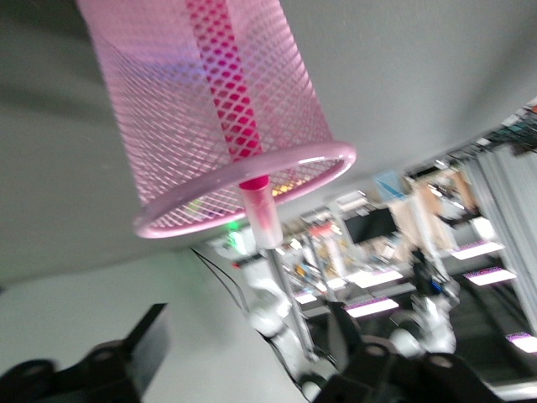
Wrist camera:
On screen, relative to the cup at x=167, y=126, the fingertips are lower.
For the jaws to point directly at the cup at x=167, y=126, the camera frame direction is up.
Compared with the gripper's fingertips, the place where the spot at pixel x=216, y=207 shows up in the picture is higher.
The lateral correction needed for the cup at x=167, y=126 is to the left.
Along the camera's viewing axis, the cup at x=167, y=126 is 9.9 cm out.
